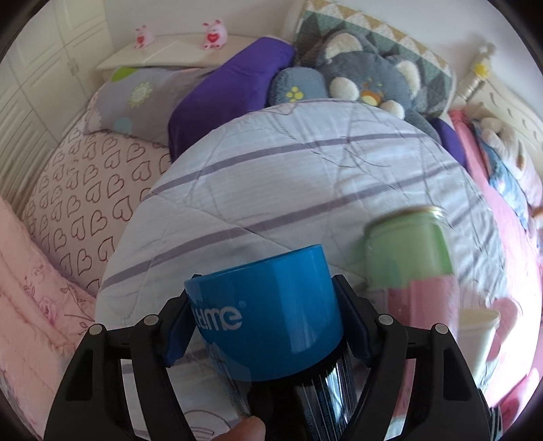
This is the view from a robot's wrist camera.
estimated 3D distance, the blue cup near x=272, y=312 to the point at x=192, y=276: 8 cm.
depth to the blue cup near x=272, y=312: 7 cm.
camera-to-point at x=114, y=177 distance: 61 cm.
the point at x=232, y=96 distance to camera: 41 cm.
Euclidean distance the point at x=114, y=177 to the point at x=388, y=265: 83 cm.
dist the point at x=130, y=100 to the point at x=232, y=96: 54 cm.
